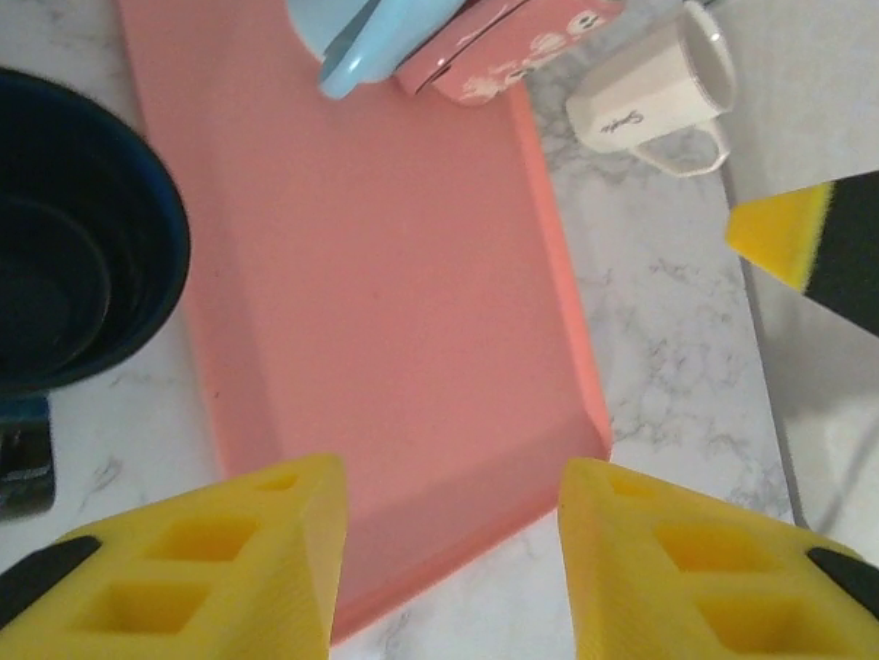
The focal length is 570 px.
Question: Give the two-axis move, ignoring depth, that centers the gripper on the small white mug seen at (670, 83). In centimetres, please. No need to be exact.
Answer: 15 cm right and 1 cm up, then it's aligned.

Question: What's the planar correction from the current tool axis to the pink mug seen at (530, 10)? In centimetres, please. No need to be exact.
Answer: To line the gripper up with the pink mug seen at (530, 10) in its own frame, it should move 4 cm right and 6 cm up.

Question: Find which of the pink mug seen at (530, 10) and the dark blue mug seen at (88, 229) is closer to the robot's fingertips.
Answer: It's the dark blue mug that's closer.

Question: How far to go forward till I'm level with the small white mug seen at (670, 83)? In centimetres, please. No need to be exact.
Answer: 36 cm along the approach axis.

